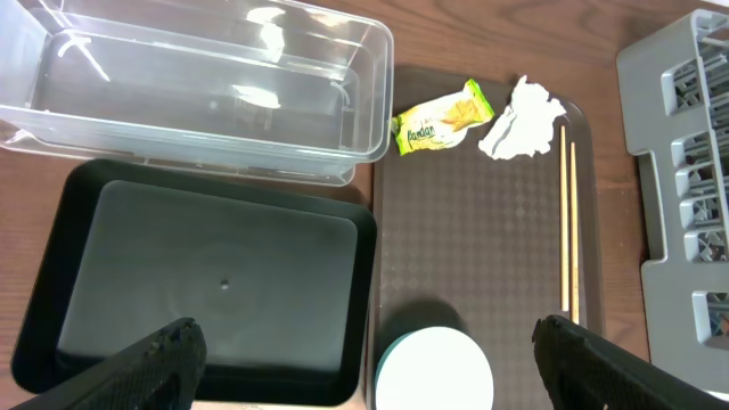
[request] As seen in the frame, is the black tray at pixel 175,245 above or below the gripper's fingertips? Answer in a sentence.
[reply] In the frame, the black tray at pixel 175,245 is above the gripper's fingertips.
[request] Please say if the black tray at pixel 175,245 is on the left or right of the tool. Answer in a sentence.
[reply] Relative to my fingers, the black tray at pixel 175,245 is on my left.
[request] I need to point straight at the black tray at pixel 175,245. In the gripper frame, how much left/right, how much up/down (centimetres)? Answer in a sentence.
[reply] The alignment correction needed for the black tray at pixel 175,245 in the gripper's frame is 18.1 cm to the left and 11.5 cm down.
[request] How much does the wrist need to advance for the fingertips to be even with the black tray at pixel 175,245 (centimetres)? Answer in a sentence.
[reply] Counting only the direction the gripper points, the black tray at pixel 175,245 is ahead of the jaw tips by 22.4 cm.
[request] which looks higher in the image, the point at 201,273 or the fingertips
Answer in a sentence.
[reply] In the image, the point at 201,273 appears higher than the fingertips.
